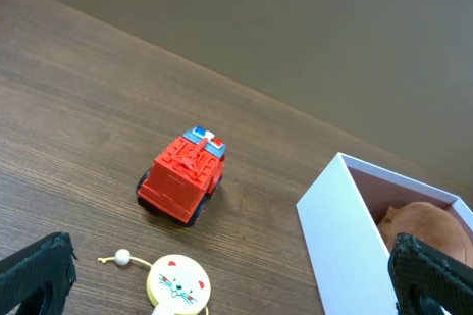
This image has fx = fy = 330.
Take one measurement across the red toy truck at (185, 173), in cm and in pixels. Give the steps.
Physical size ≈ 8.4 cm
Endpoints: (161, 211), (211, 133)
Size in pixels = √((211 − 161)² + (211 − 133)²) = 93 px
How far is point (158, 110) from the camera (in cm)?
44.1
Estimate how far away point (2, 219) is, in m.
0.242
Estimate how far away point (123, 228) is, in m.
0.281
